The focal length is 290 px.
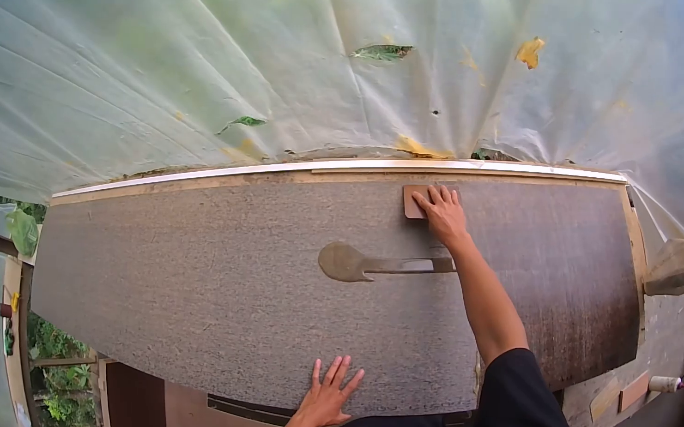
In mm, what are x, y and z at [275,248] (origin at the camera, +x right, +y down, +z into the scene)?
(-157, 83, 652)

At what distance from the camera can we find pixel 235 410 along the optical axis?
3.822 ft

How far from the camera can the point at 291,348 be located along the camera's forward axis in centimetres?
56.3

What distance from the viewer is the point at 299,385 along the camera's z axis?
53.0 cm

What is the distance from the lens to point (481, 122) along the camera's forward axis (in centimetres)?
48.8

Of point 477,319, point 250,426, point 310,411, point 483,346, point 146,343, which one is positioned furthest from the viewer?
point 250,426

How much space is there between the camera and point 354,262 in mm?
625

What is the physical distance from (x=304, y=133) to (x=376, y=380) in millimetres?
558

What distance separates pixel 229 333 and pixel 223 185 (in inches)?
15.21

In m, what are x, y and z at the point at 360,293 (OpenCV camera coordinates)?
(0.040, 0.172, 0.595)

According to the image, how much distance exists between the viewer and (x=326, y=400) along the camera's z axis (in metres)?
0.484

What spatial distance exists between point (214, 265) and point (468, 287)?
0.575 metres

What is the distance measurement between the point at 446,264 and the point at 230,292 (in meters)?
0.518

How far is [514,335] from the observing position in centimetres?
30.0

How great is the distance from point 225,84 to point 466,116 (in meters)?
0.434

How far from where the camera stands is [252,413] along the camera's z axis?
3.704 feet

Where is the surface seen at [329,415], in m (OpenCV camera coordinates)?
(-0.025, 0.403, 0.463)

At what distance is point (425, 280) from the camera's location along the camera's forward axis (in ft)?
1.920

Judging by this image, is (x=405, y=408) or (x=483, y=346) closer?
(x=483, y=346)

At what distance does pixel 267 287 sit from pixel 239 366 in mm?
203

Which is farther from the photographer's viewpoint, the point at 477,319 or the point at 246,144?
the point at 246,144

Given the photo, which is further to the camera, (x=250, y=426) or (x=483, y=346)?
(x=250, y=426)

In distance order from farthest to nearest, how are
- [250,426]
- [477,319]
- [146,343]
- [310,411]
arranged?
[250,426]
[146,343]
[310,411]
[477,319]
